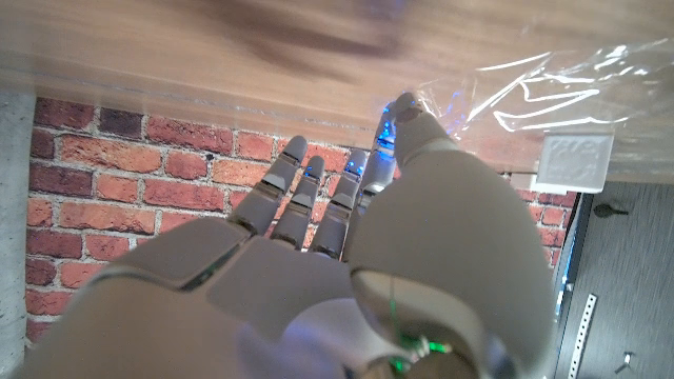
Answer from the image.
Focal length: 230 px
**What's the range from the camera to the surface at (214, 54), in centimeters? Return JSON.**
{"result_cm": 17.3}

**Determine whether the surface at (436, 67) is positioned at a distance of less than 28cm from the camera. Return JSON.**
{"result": true}

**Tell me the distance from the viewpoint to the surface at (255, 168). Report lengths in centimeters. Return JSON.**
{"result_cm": 61.1}

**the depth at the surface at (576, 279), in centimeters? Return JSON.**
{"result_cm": 164.9}

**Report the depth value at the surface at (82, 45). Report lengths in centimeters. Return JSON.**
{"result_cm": 19.3}

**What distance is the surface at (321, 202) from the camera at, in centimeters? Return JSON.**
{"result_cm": 65.3}

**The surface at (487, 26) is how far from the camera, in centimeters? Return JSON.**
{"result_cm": 10.5}

